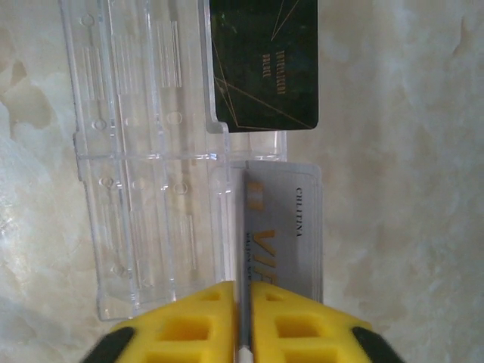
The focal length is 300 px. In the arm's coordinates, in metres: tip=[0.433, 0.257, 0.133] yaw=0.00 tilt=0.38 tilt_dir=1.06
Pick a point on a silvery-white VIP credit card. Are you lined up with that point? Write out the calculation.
Silvery-white VIP credit card: at (277, 194)
Going straight down, the gripper lands at: (209, 215)
Offset right in the image ≈ 0.014 m
Offset up in the image ≈ 0.031 m
Image right, in the arm's axes = (cos(yaw), sin(yaw)) = (cos(0.00), sin(0.00)) = (1.000, 0.000)
Image up, in the arm's axes = (-sin(yaw), cos(yaw)) = (0.000, 1.000)
Move = offset right × image right + offset up × image up = 0.014 × (1.000, 0.000) + 0.031 × (0.000, 1.000) = (0.014, 0.031) m
Goal = tip + move = (0.433, 0.257) + (0.014, 0.031) = (0.447, 0.288) m
Length of the move = √(0.014² + 0.031²) = 0.034 m
Lined up (within 0.02 m)? 0.034 ≥ 0.02, so no
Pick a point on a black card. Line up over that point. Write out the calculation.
Black card: at (265, 39)
Going straight down, the gripper lands at: (209, 215)
Offset right in the image ≈ 0.012 m
Offset up in the image ≈ 0.085 m
Image right, in the arm's axes = (cos(yaw), sin(yaw)) = (cos(0.00), sin(0.00)) = (1.000, 0.000)
Image up, in the arm's axes = (-sin(yaw), cos(yaw)) = (0.000, 1.000)
Move = offset right × image right + offset up × image up = 0.012 × (1.000, 0.000) + 0.085 × (0.000, 1.000) = (0.012, 0.085) m
Goal = tip + move = (0.433, 0.257) + (0.012, 0.085) = (0.445, 0.342) m
Length of the move = √(0.012² + 0.085²) = 0.086 m
Lined up to begin with (within 0.02 m)? 0.086 ≥ 0.02, so no
